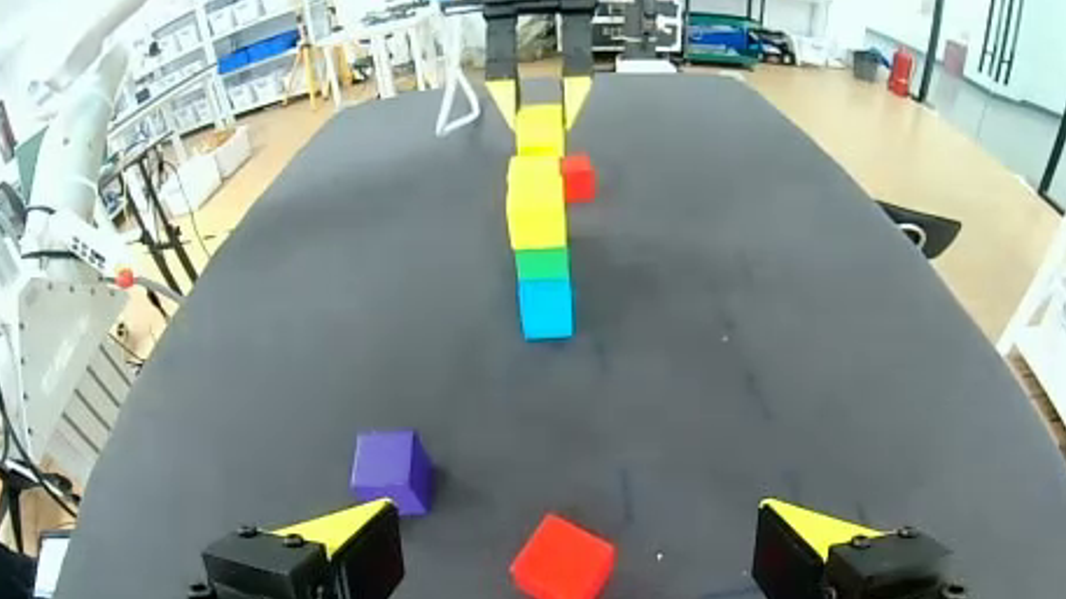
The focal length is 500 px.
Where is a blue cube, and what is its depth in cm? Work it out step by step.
Pixel: (546, 315)
Edge pixels: (545, 280), (545, 339)
Span in the image = 339 - 280 = 59 px
True span ≈ 3.6 cm
Depth = focal length * true span / span in the image = 500 * 3.6 / 59 = 30.5 cm
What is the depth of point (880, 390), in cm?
26.4
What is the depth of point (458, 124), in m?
0.576
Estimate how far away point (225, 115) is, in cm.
344.0
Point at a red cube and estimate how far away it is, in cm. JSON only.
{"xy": [563, 567], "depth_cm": 17.2}
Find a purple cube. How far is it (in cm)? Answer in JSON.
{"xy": [390, 467], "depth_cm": 20.2}
